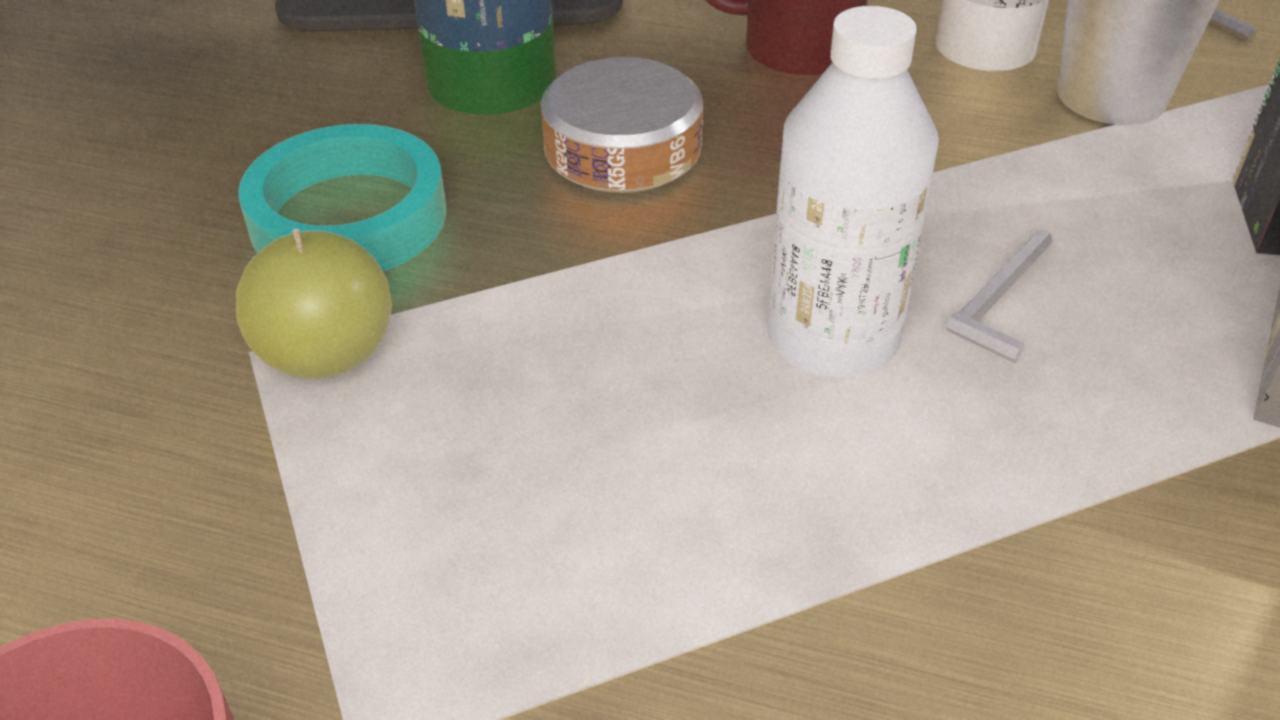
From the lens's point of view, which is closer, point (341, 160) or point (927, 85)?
point (341, 160)

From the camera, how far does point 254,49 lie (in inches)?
29.39

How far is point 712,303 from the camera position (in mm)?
569

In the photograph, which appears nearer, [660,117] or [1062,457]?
[1062,457]

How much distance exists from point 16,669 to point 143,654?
0.03 m

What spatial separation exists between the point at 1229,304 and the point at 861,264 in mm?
200

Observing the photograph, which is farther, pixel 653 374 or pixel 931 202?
pixel 931 202

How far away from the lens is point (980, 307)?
1.814 ft

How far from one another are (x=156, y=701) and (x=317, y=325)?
169mm

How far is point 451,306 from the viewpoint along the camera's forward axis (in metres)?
0.57

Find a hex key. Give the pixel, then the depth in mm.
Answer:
(990, 295), 558 mm

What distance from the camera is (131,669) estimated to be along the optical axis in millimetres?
368

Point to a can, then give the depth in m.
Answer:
[622, 124], 0.619 m

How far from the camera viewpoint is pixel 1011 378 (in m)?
0.53

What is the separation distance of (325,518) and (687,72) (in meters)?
0.37

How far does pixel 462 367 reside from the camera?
0.54m

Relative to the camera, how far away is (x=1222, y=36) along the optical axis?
747mm

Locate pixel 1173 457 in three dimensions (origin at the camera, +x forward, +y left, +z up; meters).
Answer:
(0.498, -0.217, -0.040)

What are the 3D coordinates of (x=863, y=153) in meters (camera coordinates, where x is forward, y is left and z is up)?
(0.458, -0.084, 0.078)
